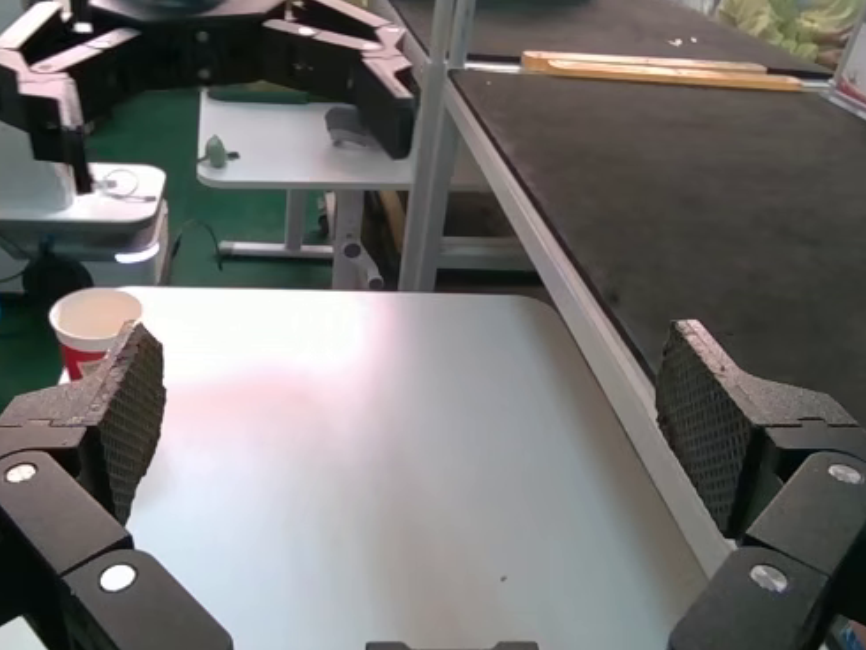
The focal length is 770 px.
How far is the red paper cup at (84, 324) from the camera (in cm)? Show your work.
Real span ~ 7.7 cm
Endpoints: (62, 353), (113, 290)
Span in pixels = sqrt((113 - 62)**2 + (353 - 290)**2) = 81 px
Distance = focal length * real span / span in pixels = 770 * 7.7 / 81 = 73.2 cm
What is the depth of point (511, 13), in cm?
141.5
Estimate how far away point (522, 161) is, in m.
0.790
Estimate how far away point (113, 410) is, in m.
0.120
